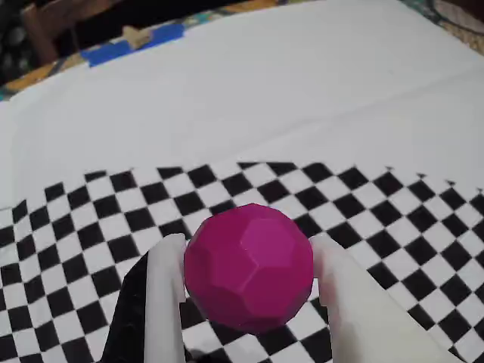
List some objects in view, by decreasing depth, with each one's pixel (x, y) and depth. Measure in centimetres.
- blue tape: [163, 34]; 48.4 cm
- wooden chair: [43, 25]; 46.3 cm
- black and white checkered sheet: [67, 250]; 26.2 cm

